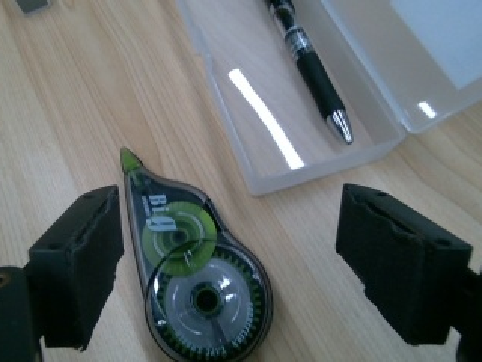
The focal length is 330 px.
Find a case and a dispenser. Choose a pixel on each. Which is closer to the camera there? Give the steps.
Case: at (259, 91), depth ~ 17.8 cm
Dispenser: at (199, 279), depth ~ 13.1 cm
Comparison: 13.1 < 17.8
Closer: dispenser
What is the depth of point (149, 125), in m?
0.173
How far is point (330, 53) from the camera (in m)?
0.186
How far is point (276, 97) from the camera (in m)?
0.176
